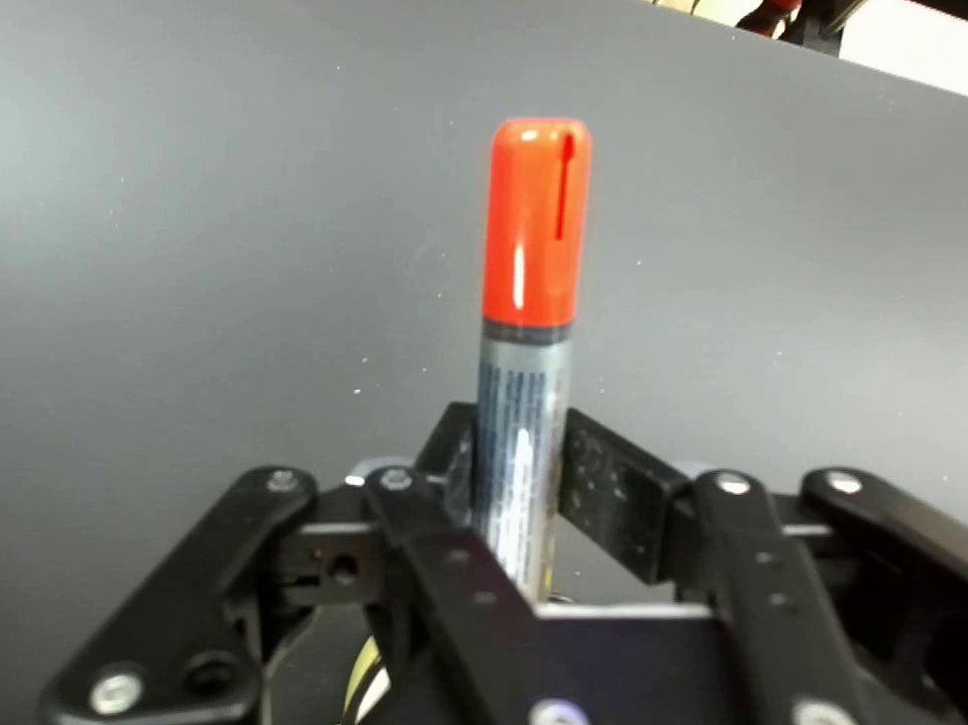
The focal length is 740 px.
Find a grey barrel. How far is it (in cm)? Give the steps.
Pixel: (522, 445)
Endpoints: (481, 355), (570, 362)
Size in the image = √((570 - 481)² + (362 - 355)²) = 89 px
True size ≈ 1.7 cm
Depth = focal length · true size / size in the image = 740 · 1.7 / 89 = 14.1 cm
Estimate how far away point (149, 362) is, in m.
0.289
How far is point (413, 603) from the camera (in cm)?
10.3
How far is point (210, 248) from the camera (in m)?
0.301
